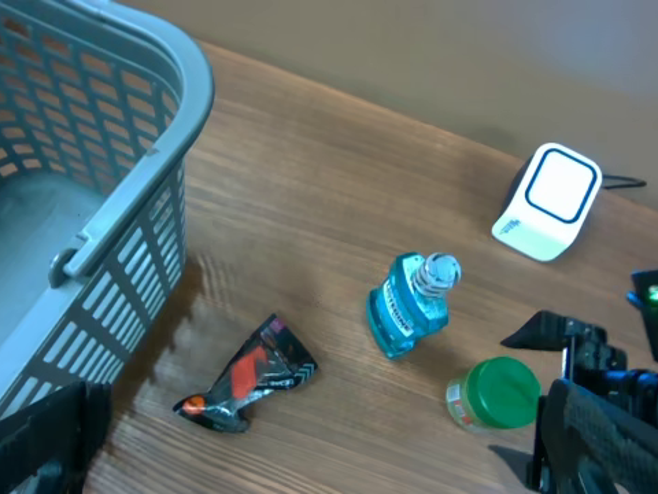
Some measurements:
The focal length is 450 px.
the spot at (476, 163)/the spot at (432, 310) closer to camera:
the spot at (432, 310)
the spot at (191, 159) distance from viewpoint:
0.58 meters
depth to the spot at (66, 190):
0.50 meters
the spot at (509, 139) to the spot at (343, 349) depth separation:
0.16 meters
distance camera to the spot at (274, 303):
0.51 meters
